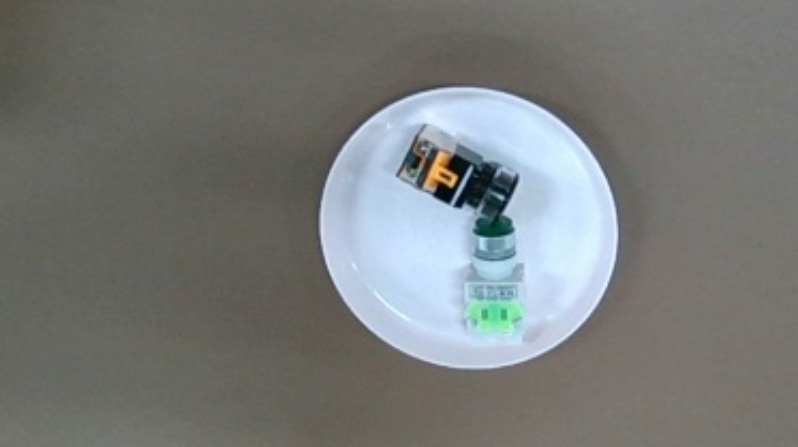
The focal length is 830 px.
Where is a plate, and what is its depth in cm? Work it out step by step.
Pixel: (399, 247)
Opposite edges: (319, 228), (617, 228)
Size in the image = 617 - 319 = 298 px
Actual size ≈ 18.4 cm
Distance from the camera = focal length · actual size / size in the image = 830 · 18.4 / 298 = 51.2 cm
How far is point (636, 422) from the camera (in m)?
0.561
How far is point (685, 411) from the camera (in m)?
0.555
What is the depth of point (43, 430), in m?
0.603
